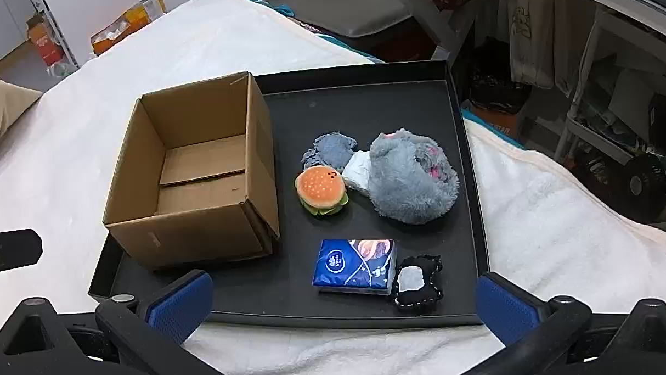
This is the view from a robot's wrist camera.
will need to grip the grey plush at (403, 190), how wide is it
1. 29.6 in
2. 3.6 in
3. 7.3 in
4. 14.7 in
2. 3.6 in

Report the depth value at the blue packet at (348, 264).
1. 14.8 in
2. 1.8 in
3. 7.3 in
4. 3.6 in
1. 14.8 in

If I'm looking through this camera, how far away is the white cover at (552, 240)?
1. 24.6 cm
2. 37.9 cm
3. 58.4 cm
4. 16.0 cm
2. 37.9 cm

